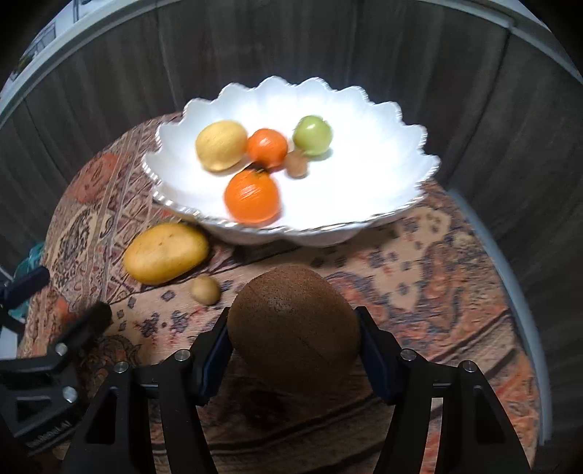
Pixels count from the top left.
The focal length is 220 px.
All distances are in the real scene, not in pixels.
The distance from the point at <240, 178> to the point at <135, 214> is 14.5 centimeters.
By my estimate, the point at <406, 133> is 20.1 centimeters from the camera.
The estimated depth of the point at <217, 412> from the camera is 11.8 centimeters.
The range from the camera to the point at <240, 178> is 17.0 centimeters.
